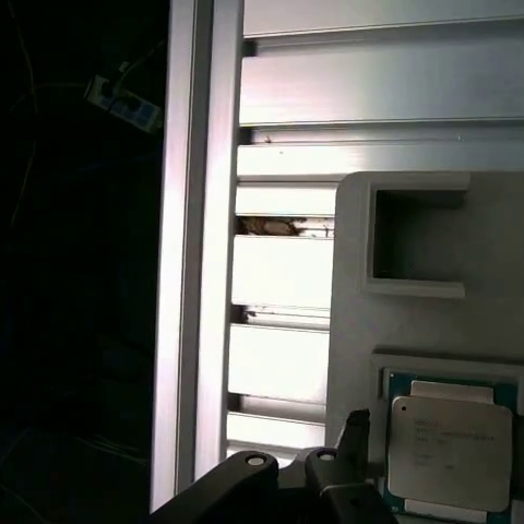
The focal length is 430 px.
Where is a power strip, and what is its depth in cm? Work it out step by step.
Pixel: (131, 108)
Opposite edges: (119, 117), (132, 92)
Size in pixels = √((132 - 119)² + (117 - 92)²) = 28 px
True size ≈ 7.3 cm
Distance from the camera = focal length · true size / size in pixels = 430 · 7.3 / 28 = 112.1 cm
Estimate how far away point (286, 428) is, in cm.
19.1
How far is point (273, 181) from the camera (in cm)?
19.2
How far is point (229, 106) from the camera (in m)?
0.194
